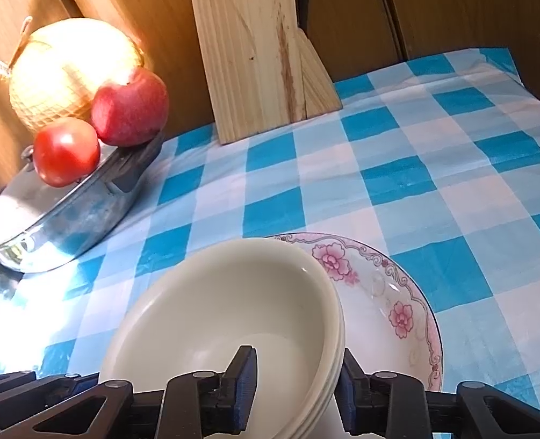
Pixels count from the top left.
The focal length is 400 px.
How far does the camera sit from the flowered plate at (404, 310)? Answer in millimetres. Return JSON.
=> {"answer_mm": 184}
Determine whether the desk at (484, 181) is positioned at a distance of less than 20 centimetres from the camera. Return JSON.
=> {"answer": false}
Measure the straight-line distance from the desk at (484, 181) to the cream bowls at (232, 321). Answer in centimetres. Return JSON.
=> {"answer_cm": 23.6}
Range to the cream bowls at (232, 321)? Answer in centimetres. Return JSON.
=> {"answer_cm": 17.7}
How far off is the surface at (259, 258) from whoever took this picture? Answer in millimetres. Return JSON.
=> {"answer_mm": 166}
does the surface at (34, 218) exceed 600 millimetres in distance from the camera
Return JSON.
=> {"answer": false}
